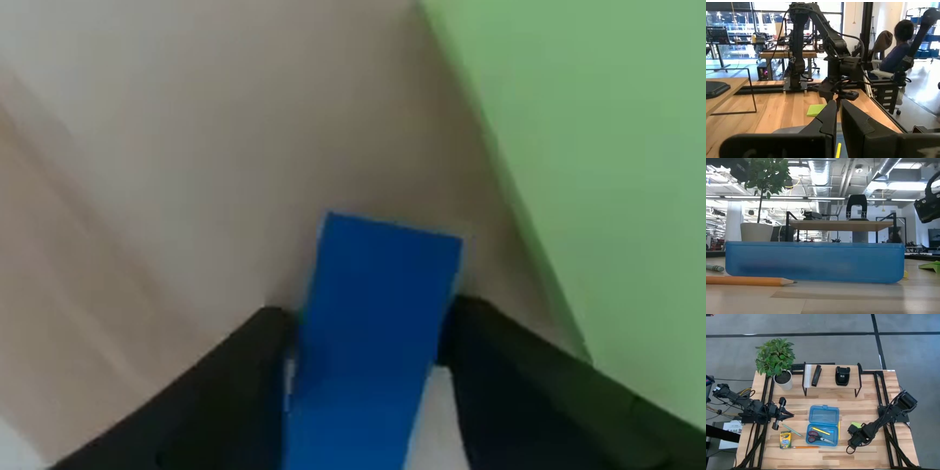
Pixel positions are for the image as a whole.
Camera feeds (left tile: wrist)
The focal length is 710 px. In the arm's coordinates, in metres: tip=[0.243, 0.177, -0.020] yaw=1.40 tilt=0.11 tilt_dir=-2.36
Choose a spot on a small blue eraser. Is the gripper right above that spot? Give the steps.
Small blue eraser: pixel (368, 332)
Where the gripper would land: (371, 340)
Offset right in the picture ≈ 0.000 m
Offset up in the picture ≈ 0.008 m
Picture right, in the arm's axes = (cos(yaw), sin(yaw)) = (cos(1.40), sin(1.40)) = (0.170, 0.985)
Picture up, in the arm's axes = (-sin(yaw), cos(yaw)) = (-0.985, 0.170)
Move = offset right × picture right + offset up × picture up = 0.000 × (0.170, 0.985) + 0.008 × (-0.985, 0.170) = (-0.008, 0.001) m
New position = tip + move = (0.243, 0.177) + (-0.008, 0.001) = (0.235, 0.178) m
Distance to move = √((-0.008)² + 0.001²) = 0.008 m
Lined up (within 0.02 m)? 0.008 < 0.02, so yes
